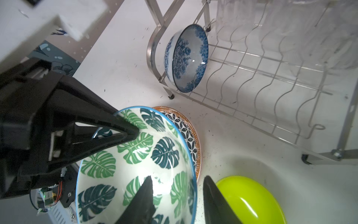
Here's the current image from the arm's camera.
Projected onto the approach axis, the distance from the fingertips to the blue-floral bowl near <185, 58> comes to 25.1 centimeters.
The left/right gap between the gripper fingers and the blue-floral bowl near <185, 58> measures 2.2 centimeters right.
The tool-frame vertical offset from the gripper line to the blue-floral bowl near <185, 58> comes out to 5.7 centimeters up.
